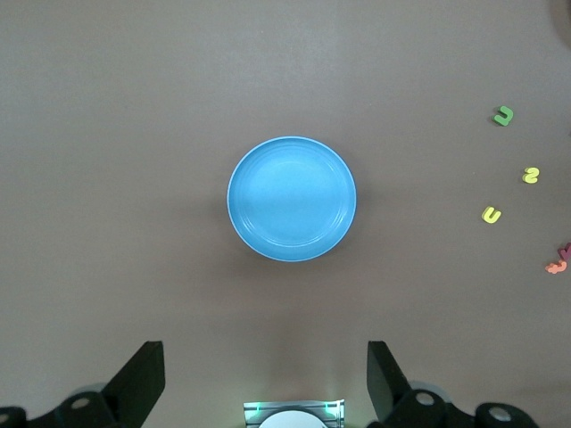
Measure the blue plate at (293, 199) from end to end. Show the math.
True size: about 19.7 cm
Endpoints: (227, 199), (356, 199)
Apparent size = 356 - 227 = 129 px
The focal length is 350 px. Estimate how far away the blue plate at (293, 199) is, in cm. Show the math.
Depth = focal length * true size / apparent size = 350 * 19.7 / 129 = 53.4 cm
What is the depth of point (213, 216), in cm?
55.9
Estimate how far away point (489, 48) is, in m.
0.493
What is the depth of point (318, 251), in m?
0.551
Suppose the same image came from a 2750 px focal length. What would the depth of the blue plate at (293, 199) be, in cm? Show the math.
Depth = focal length * true size / apparent size = 2750 * 19.7 / 129 = 420.0 cm
